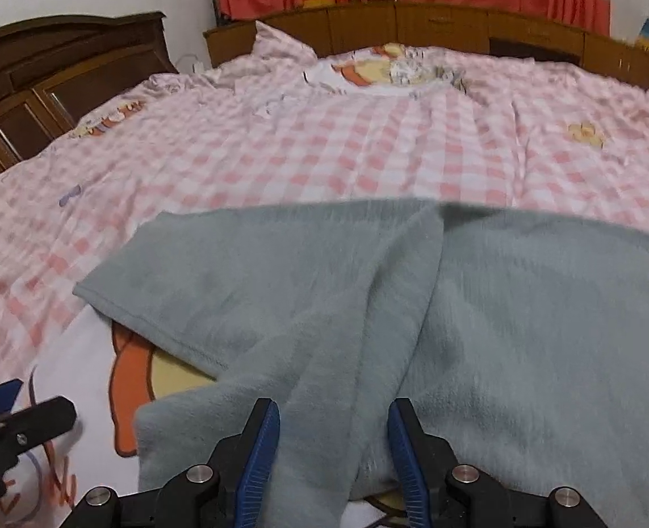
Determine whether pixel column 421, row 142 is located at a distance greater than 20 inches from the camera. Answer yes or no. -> No.
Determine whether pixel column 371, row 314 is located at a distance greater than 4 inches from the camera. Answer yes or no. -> Yes.
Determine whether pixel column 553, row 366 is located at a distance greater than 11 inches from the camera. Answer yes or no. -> No.
